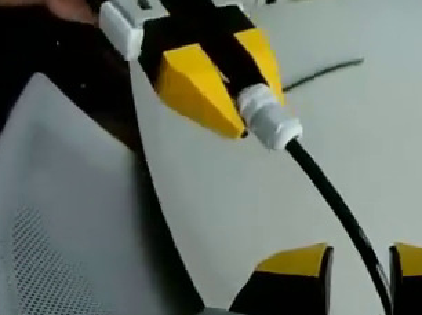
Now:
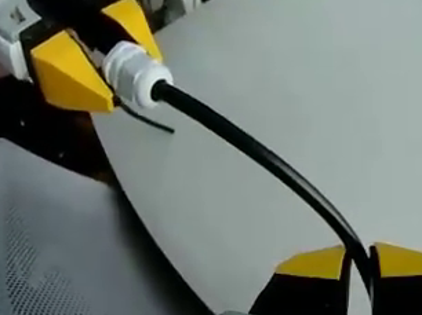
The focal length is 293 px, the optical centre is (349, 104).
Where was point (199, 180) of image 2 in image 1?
[227, 189]
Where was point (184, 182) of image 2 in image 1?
[211, 184]
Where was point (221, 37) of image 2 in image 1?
[279, 50]
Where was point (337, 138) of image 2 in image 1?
[363, 195]
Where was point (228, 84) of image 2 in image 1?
hidden
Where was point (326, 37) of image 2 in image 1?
[378, 90]
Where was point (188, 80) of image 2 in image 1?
hidden
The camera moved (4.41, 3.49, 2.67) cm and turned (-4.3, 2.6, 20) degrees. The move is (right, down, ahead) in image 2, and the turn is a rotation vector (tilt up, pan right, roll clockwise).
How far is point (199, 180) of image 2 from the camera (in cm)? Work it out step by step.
In image 1: (227, 189)
Lens distortion: too large to triangulate
Depth ≈ 26.7 cm
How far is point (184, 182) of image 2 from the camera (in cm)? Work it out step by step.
In image 1: (211, 184)
Lens distortion: too large to triangulate
Depth ≈ 26.5 cm
